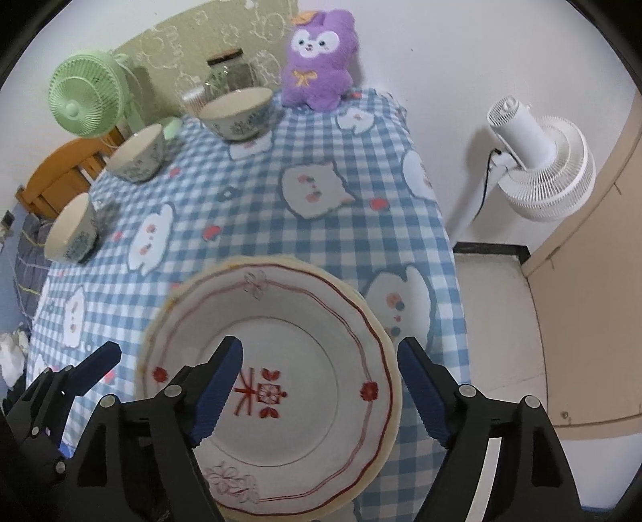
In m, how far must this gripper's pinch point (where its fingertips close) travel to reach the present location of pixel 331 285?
0.045

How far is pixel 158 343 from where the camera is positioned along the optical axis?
160 mm

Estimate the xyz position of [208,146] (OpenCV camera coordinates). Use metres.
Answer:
(-0.194, -0.227, 0.360)

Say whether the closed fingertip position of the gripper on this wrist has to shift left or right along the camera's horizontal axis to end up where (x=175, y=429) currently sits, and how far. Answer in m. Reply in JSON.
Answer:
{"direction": "left", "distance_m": 0.043}

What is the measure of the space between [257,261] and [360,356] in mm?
102

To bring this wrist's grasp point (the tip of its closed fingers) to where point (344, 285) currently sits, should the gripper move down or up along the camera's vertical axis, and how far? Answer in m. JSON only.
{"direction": "up", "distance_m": 0.030}

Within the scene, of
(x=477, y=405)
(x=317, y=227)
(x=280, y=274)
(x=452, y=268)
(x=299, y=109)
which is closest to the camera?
(x=477, y=405)

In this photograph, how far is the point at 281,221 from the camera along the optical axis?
26.2 cm

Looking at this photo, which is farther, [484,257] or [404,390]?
[484,257]

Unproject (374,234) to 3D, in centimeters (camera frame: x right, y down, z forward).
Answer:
(5.6, -4.2, 24.6)

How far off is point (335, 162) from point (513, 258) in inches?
48.13

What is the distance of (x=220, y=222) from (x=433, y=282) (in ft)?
0.794

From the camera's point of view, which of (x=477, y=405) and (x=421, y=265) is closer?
(x=477, y=405)

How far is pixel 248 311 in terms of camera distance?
0.181 metres

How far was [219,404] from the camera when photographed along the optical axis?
0.263 ft

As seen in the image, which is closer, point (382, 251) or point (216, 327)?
point (216, 327)

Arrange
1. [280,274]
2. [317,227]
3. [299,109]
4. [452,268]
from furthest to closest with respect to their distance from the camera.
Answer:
[299,109] > [317,227] > [452,268] > [280,274]

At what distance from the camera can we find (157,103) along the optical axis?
413 millimetres

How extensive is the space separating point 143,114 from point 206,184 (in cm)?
45.2

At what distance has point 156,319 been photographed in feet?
0.555

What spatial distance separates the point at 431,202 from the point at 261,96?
1.046ft

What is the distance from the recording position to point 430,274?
22.0 centimetres

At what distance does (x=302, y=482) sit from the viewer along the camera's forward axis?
0.382 feet

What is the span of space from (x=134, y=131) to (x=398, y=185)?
0.570 metres

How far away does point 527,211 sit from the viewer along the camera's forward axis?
0.380 m

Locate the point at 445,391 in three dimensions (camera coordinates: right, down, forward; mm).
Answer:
(44, 40, 71)

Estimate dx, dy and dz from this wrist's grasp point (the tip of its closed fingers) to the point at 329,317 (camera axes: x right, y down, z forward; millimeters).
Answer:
(5, -9, 30)
